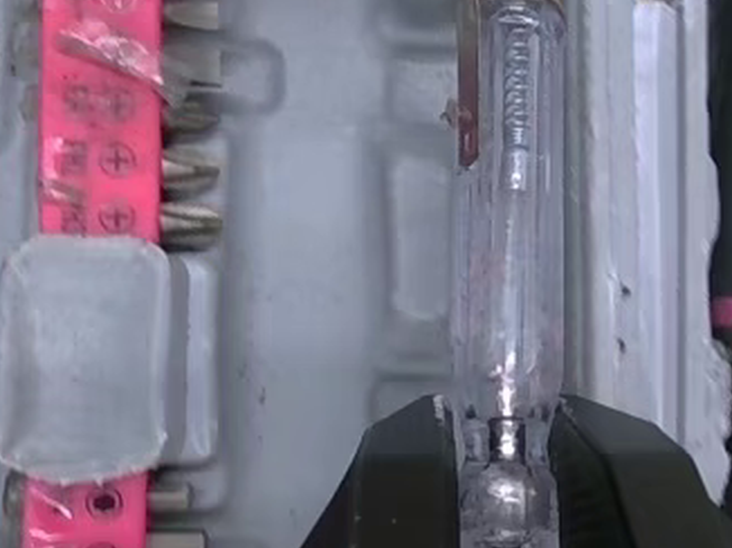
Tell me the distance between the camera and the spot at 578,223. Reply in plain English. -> The spot at 578,223 appears at a camera distance of 0.128 meters.
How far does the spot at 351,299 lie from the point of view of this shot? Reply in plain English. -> The distance from the camera to the spot at 351,299 is 0.130 meters.
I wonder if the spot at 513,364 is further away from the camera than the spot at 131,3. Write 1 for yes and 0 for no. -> 0
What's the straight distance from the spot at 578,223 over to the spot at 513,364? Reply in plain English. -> Measured in 3D, the distance from the spot at 578,223 to the spot at 513,364 is 0.036 meters.
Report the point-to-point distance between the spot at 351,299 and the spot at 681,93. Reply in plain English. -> The distance from the spot at 351,299 to the spot at 681,93 is 0.059 meters.
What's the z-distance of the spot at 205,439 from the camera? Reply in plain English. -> The camera is separated from the spot at 205,439 by 0.119 meters.
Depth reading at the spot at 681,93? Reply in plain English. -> Seen from the camera, the spot at 681,93 lies at a depth of 0.132 meters.
